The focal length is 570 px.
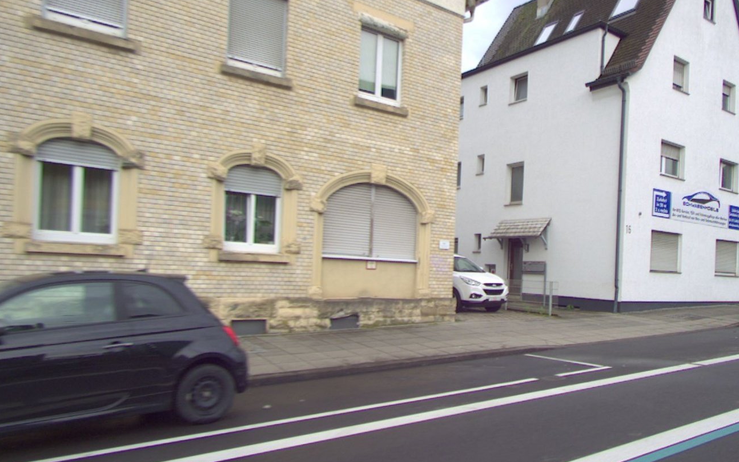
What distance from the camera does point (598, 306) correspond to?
17683 millimetres

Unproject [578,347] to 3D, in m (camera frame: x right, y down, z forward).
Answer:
(4.14, 2.21, 10.77)

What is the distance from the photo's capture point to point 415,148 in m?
13.0

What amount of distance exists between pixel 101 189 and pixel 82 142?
0.84 meters

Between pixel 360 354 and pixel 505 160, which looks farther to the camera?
pixel 505 160

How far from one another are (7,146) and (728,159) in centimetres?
2253

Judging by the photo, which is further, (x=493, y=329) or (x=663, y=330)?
(x=663, y=330)

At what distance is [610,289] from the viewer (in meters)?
17.3

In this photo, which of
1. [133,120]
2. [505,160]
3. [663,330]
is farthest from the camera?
[505,160]

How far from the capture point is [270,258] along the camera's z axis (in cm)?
1114

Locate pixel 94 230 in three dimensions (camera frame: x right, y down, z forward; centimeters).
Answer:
(-452, 1, 999)

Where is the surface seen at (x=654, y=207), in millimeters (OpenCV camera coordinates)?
(9369, -769, 17805)

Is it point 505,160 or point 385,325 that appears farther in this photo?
point 505,160

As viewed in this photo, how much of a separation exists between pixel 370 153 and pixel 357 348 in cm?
444

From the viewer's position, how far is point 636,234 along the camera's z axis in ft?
56.7

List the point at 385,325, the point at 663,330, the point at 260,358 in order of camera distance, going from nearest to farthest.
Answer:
the point at 260,358 < the point at 385,325 < the point at 663,330

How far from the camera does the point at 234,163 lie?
11064 millimetres

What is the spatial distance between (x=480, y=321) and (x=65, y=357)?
9.86m

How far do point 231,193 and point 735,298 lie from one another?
1950cm

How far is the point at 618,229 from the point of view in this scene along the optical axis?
17.3 m

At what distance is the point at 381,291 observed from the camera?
12.7 metres

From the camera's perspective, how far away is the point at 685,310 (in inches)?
676

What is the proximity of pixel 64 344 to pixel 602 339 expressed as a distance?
1030cm
